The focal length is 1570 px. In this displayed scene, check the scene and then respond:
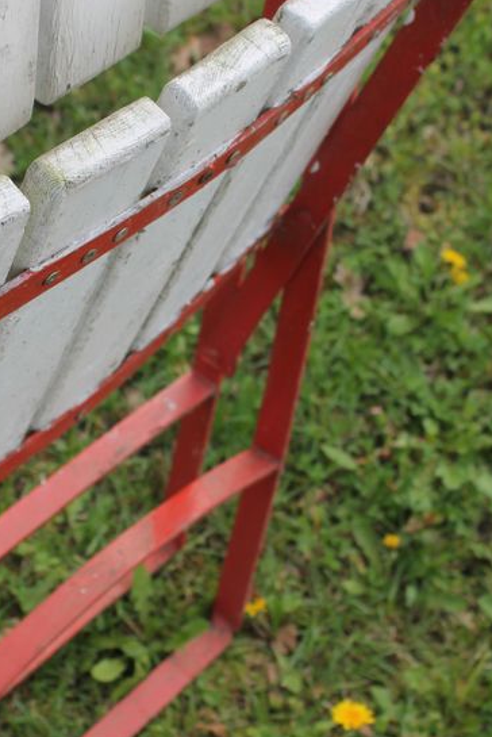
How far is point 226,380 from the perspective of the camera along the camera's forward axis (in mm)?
2972

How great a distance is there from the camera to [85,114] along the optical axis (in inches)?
123

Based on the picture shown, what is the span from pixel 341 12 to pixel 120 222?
299 mm

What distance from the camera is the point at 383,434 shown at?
303 cm

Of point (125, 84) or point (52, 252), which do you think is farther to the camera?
point (125, 84)

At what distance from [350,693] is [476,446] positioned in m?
0.58

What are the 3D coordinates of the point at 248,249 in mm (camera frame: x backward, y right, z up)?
(-1969, 3, 150)

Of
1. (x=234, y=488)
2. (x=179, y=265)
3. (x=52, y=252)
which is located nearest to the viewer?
(x=52, y=252)

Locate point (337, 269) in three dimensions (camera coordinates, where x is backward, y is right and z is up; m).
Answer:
(-3.20, 0.19, 0.20)

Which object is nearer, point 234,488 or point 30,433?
point 30,433

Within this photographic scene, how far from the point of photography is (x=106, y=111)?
10.4 feet

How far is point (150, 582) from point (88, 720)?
0.26 metres

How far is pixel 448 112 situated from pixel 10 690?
67.8 inches

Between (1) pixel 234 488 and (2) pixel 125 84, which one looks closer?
(1) pixel 234 488

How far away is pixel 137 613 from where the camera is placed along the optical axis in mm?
2731

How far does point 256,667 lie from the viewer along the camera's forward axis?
107 inches

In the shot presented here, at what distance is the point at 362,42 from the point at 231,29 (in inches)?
71.6

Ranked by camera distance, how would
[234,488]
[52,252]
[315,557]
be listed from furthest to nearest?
[315,557] > [234,488] > [52,252]

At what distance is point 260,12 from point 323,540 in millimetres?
1243

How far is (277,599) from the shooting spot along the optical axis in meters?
2.77

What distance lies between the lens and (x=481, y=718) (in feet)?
8.87

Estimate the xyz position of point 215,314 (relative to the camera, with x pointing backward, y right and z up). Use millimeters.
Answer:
(-2418, -47, 83)

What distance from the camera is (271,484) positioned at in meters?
2.51
